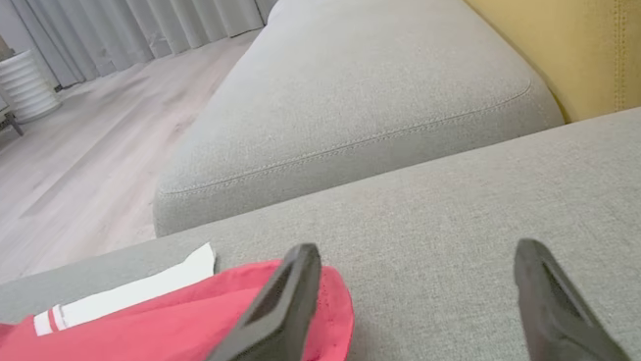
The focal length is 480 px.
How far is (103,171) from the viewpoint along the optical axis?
199.2 cm

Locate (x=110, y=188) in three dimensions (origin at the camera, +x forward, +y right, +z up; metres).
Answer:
(1.796, -0.703, -0.034)

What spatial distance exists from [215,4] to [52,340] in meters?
3.752

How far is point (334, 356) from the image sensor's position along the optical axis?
21.4 cm

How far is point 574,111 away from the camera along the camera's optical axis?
0.576 meters

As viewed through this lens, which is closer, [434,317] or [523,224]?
[434,317]

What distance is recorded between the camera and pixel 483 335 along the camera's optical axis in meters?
0.225

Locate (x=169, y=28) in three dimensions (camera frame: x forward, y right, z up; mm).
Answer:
(3804, -1061, 1078)

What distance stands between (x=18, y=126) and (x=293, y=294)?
342.8 cm

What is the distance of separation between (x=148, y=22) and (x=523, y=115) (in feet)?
12.085

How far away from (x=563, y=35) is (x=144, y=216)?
1267 mm

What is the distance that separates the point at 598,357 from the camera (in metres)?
0.069

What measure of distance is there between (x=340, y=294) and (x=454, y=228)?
10.9 centimetres

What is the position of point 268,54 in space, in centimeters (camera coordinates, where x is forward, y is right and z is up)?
(104.4, -10.2, 25.5)

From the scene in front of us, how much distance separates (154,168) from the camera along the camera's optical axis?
72.05 inches

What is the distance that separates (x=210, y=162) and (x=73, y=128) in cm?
240.2

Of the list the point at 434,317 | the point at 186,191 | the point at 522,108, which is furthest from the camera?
the point at 186,191

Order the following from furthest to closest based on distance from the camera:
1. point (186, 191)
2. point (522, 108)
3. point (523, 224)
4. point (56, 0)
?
point (56, 0), point (186, 191), point (522, 108), point (523, 224)

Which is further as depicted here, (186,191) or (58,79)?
(58,79)

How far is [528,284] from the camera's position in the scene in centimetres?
9.0

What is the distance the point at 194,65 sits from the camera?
327.4 centimetres

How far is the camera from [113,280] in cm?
42.0

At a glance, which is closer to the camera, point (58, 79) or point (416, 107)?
point (416, 107)
